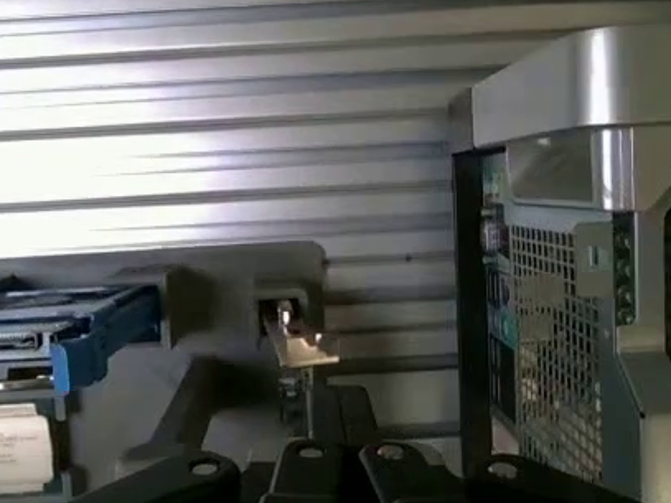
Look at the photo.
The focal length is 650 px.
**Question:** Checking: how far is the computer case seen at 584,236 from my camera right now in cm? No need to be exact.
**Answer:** 22 cm

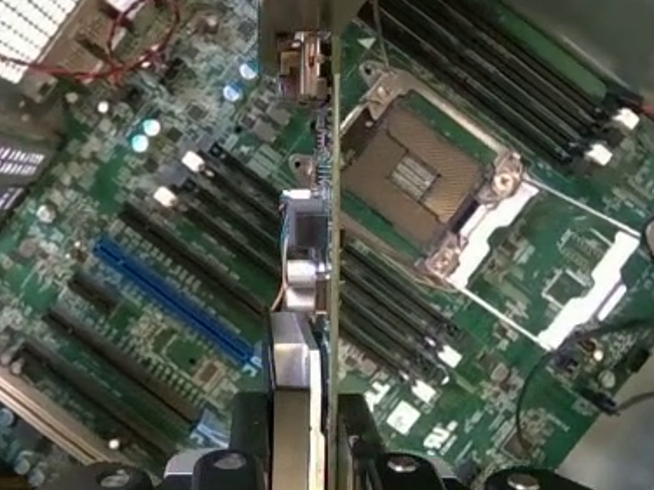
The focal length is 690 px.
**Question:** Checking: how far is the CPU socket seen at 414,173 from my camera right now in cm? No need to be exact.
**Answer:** 33 cm

